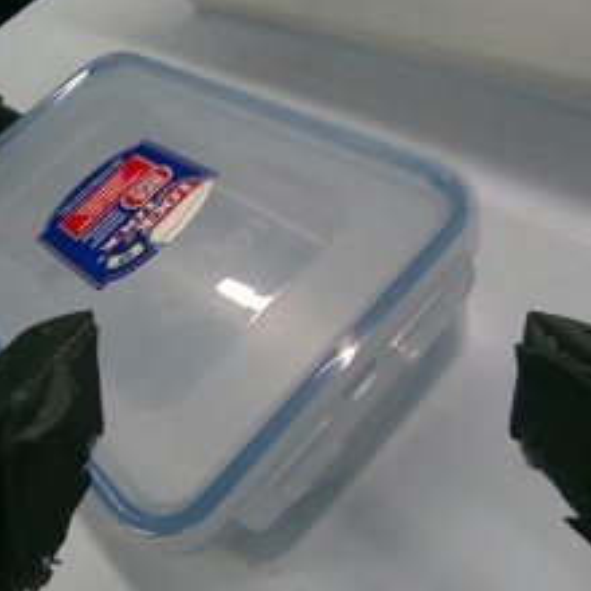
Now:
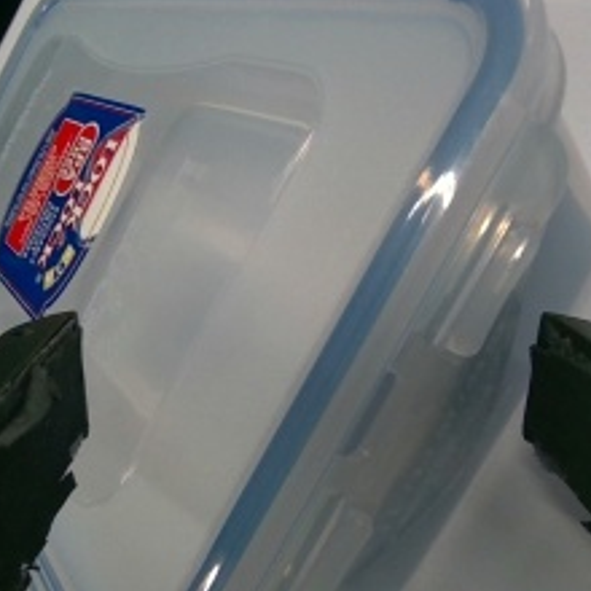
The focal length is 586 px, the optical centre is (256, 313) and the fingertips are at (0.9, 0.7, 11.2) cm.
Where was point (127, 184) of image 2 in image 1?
[197, 217]
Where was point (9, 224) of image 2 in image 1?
[64, 214]
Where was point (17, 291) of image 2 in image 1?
[74, 264]
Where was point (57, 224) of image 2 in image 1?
[125, 226]
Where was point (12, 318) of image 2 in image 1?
[65, 283]
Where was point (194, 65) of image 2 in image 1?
[256, 155]
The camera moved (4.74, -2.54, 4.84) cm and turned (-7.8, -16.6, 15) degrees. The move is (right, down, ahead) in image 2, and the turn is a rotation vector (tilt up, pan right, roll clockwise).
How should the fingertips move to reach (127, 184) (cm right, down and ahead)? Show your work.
Same point in image 1: (197, 217)
Lens distortion: small
Corrected for the turn = (197, 217) rotated by (7.8, 16.6, -15) degrees = (333, 129)
Disparity in x = 333 - 127 = 206 px
Pixels from centre = 333 - 256 = 77 px
Depth = (focal length · move right - pixels from centre · move ahead) / disparity = (586 · 4.74 - 77 · 4.84) / 206 = (2777.64 - 372.68) / 206 = 2404.96 / 206 = 11.7 cm
Right of the camera = (x - centre x) · depth / focal length = (127 - 256) · 11.7 / 586 = -2.6 cm
Down from the camera = (y - centre y) · depth / focal length = (184 - 313) · 11.7 / 586 = -2.6 cm
Offset = (right, down, depth) - fingertips = (-2.6, -2.6, 11.7) - (0.9, 0.7, 11.2) = (-3.5, -3.3, 0.5) cm
Between the fingers? no
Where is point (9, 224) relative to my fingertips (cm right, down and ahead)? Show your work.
Same point in image 1: (64, 214)
Lens distortion: small
Corrected for the turn = (64, 214) rotated by (7.8, 16.6, -15) degrees = (208, 168)
Disparity in x = 208 - 9 = 199 px
Pixels from centre = 208 - 256 = -48 px
Depth = (focal length · move right - pixels from centre · move ahead) / disparity = (586 · 4.74 - (-48) · 4.84) / 199 = (2777.64 - (-232.32)) / 199 = 3009.96 / 199 = 15.1 cm
Right of the camera = (x - centre x) · depth / focal length = (9 - 256) · 15.1 / 586 = -6.4 cm
Down from the camera = (y - centre y) · depth / focal length = (224 - 313) · 15.1 / 586 = -2.3 cm
Offset = (right, down, depth) - fingertips = (-6.4, -2.3, 15.1) - (0.9, 0.7, 11.2) = (-7.3, -3.0, 3.9) cm
Between the fingers? no
